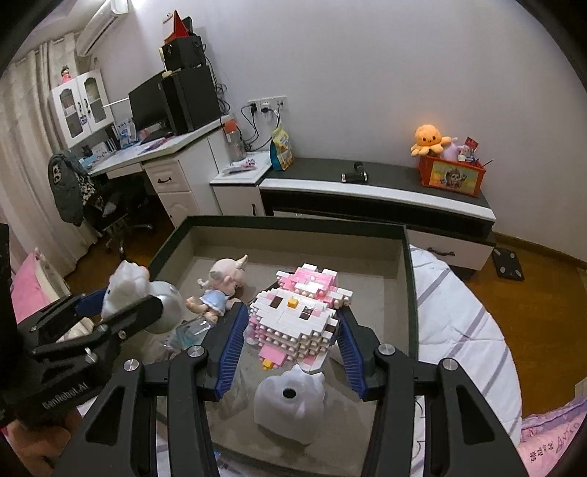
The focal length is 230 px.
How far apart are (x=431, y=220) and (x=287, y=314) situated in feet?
3.314

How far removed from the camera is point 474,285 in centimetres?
92.4

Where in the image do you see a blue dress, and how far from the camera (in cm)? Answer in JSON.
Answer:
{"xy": [214, 301], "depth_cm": 21.5}

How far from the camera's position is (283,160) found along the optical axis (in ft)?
3.847

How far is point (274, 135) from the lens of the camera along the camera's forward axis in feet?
3.588

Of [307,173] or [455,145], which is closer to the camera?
[455,145]

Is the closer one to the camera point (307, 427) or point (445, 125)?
point (307, 427)

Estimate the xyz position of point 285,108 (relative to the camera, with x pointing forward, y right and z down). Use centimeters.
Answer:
(109.9, -1.7, -81.0)

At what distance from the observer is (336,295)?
4.67 inches

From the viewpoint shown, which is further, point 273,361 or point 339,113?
point 339,113

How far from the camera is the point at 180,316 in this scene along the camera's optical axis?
160 mm

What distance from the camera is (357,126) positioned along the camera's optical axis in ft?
3.432

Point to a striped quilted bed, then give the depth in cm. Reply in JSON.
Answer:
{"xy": [455, 315], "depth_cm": 18.7}

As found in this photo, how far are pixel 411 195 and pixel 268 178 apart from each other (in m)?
0.720

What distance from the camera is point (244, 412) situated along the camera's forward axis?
6.24 inches

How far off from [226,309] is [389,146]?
3.961ft

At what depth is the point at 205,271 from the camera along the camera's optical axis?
0.288 meters

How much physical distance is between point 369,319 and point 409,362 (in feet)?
0.492

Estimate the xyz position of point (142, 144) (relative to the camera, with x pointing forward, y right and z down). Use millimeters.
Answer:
(1288, -1095, -796)
